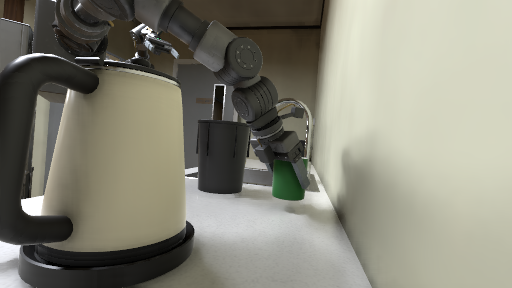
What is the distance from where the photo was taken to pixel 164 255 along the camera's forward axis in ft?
0.831

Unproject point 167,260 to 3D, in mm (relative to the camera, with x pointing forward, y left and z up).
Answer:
(257, 93, -123)

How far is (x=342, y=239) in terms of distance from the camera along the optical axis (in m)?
0.399

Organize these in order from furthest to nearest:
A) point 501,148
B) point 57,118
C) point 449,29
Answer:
point 57,118 → point 449,29 → point 501,148

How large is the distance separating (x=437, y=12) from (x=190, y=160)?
3054 millimetres

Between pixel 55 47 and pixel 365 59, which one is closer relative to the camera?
pixel 365 59

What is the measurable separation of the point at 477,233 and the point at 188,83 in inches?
126.62

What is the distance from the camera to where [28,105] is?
183 mm

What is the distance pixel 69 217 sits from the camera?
22.9 centimetres

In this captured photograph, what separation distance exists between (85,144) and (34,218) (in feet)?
0.238

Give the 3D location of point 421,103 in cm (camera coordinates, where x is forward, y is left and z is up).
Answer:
(18.6, -12.7, 3.1)

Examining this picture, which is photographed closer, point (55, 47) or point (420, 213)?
point (420, 213)

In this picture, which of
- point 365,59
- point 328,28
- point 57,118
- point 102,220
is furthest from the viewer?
point 57,118

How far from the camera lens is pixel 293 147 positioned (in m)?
0.498

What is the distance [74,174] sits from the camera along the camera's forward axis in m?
0.233

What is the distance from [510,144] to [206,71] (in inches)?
124.06

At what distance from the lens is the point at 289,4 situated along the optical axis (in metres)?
2.490

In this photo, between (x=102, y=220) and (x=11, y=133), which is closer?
(x=11, y=133)

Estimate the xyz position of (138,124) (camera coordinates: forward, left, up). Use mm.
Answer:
(251, 121, 20)

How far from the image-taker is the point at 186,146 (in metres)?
3.073

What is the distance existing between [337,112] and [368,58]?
1.098 feet

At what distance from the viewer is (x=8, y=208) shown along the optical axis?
17.6 centimetres

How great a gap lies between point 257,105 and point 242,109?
3.6cm
